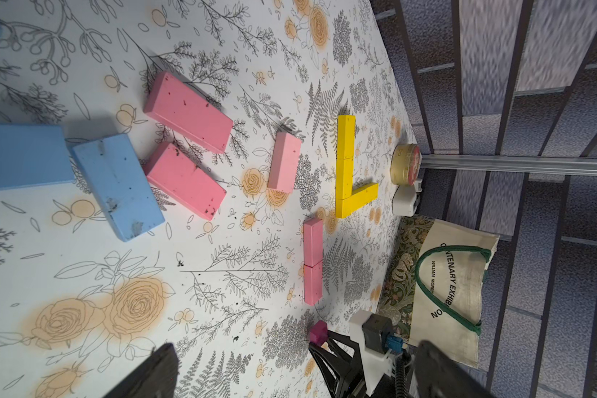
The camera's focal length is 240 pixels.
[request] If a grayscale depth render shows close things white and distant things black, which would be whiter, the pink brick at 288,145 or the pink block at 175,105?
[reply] The pink block
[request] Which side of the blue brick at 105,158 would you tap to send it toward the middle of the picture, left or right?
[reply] Left
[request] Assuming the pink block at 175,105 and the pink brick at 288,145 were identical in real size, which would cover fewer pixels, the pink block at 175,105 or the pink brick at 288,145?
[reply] The pink brick
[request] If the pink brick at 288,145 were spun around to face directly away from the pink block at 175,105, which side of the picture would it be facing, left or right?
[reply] Right
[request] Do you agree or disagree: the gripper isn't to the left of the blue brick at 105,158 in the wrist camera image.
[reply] Agree
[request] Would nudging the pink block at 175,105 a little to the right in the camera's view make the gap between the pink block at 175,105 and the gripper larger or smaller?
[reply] Smaller
